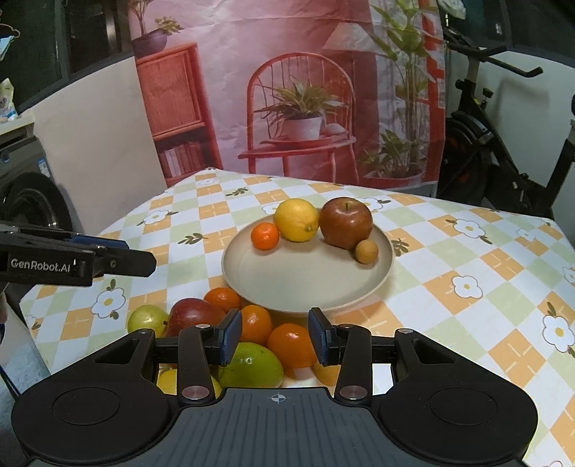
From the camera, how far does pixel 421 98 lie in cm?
89.5

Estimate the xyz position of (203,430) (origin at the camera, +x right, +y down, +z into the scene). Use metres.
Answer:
(-0.015, 0.037, 0.045)

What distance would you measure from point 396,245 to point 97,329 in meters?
0.396

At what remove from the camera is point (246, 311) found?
22.7 cm

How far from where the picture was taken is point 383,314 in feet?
0.794

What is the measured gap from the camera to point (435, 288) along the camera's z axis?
0.840 ft

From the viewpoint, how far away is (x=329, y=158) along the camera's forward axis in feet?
3.224

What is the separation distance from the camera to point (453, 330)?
0.207m

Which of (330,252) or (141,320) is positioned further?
(330,252)

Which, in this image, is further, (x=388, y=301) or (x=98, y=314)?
(x=98, y=314)

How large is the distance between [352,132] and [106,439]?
1088mm

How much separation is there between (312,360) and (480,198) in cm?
129.7

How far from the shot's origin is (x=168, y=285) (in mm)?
322

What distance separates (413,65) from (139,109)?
118.6cm

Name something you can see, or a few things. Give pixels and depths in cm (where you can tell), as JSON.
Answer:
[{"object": "washing machine", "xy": [25, 194]}, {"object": "lemon", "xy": [297, 220], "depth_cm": 32.4}, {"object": "red apple", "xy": [346, 223], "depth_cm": 29.7}, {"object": "small tan fruit", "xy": [367, 252], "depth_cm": 29.0}, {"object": "beige plate", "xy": [306, 284], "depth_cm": 28.8}]

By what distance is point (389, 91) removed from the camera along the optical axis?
34.14 inches

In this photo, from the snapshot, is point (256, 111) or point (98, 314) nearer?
point (98, 314)

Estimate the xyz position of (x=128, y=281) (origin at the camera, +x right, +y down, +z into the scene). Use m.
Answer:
(-0.206, 0.043, 0.338)
